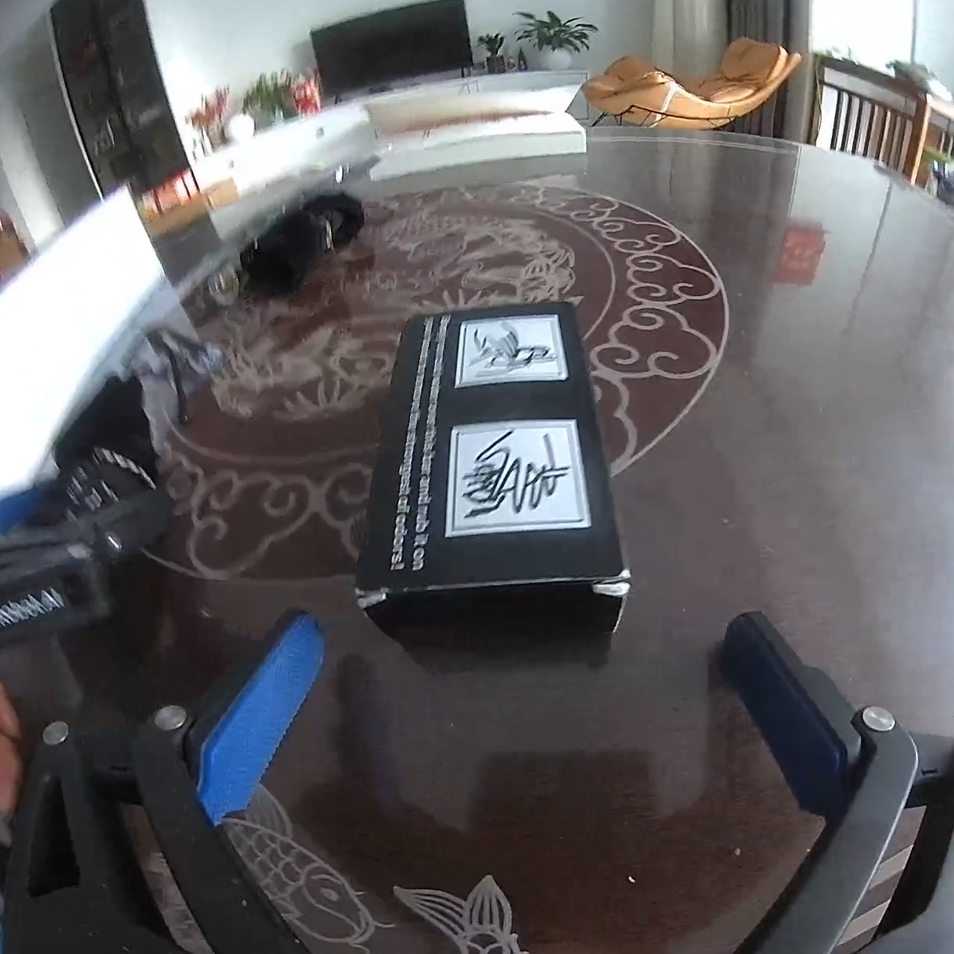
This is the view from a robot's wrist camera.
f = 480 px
Question: Before I pick it up, is the black box at [492, 541] wider than 2.9 centimetres?
Answer: yes

Question: i need the depth for the black box at [492, 541]
(in centimetres)
Answer: 10.1 centimetres

